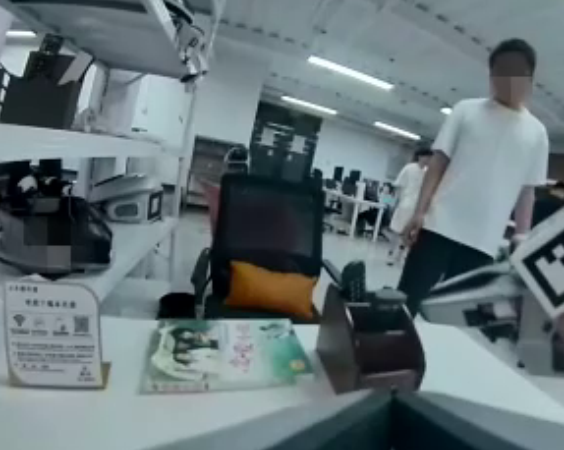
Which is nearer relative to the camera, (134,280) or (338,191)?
(134,280)

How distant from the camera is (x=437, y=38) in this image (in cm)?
240.5

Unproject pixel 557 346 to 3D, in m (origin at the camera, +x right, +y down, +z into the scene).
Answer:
(0.238, 0.112, 0.175)

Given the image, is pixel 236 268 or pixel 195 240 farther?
pixel 195 240

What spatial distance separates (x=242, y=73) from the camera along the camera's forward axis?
522.6 cm

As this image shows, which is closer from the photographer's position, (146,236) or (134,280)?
(146,236)

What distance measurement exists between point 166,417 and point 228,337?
6.39 inches

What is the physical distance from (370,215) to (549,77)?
3437 millimetres

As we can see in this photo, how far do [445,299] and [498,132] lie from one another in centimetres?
110.6

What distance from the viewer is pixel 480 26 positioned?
2.179 metres

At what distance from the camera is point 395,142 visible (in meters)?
4.920

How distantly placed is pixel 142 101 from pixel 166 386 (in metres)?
5.700

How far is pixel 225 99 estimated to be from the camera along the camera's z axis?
528.0 centimetres

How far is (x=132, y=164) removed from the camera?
4.973 meters

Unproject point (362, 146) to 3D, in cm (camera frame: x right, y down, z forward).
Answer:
(135.6, -140.5, 500.5)

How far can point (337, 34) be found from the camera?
3486 mm

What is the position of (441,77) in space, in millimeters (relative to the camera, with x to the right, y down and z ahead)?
(2125, -2180, 3579)

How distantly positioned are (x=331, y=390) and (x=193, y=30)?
50.22 inches

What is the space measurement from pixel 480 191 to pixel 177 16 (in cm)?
143.3

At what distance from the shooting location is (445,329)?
56.1 centimetres

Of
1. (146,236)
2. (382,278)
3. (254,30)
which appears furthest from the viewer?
(254,30)

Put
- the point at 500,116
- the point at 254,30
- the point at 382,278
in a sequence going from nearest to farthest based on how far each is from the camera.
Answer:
the point at 500,116 → the point at 382,278 → the point at 254,30

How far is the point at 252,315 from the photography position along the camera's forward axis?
121.5 cm
